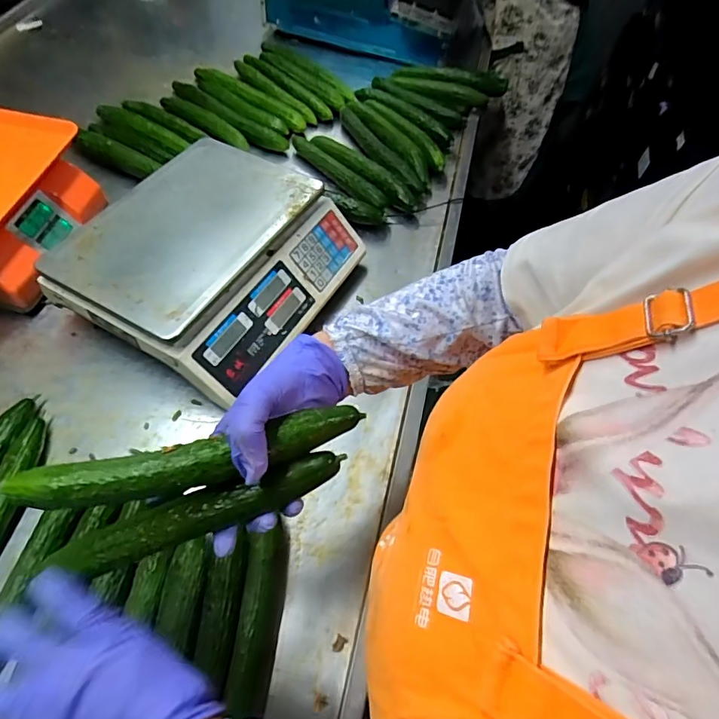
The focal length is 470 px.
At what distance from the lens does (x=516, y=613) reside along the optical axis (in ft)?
0.644

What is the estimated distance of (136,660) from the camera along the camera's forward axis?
1.018 feet

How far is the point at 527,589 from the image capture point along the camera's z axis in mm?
199

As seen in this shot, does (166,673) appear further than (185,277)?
No

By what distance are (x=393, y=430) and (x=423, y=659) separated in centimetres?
38.1

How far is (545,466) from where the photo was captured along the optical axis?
0.730 ft

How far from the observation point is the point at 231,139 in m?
0.874

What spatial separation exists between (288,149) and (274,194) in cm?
27.2

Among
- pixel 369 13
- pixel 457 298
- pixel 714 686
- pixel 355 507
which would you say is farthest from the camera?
pixel 369 13

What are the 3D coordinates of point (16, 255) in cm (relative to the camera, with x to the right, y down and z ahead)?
(-46.5, -14.0, 63.4)

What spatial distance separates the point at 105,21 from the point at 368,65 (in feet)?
2.392

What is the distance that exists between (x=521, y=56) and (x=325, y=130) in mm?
497

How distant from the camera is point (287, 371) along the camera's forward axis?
349 mm

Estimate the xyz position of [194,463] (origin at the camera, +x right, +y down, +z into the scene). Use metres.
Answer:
(-0.114, 0.072, 0.323)

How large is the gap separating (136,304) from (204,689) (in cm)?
39.7

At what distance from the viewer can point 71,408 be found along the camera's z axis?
60.3 centimetres

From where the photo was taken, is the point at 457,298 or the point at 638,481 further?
the point at 457,298

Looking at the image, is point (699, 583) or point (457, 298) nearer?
point (699, 583)

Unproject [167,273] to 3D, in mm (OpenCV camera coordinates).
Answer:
(-237, -107, 579)

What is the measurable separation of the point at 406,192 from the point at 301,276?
0.268 metres

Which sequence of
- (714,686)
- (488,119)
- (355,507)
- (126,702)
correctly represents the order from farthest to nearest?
(488,119) > (355,507) > (126,702) > (714,686)

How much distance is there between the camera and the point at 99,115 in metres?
0.890

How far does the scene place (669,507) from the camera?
0.169 meters
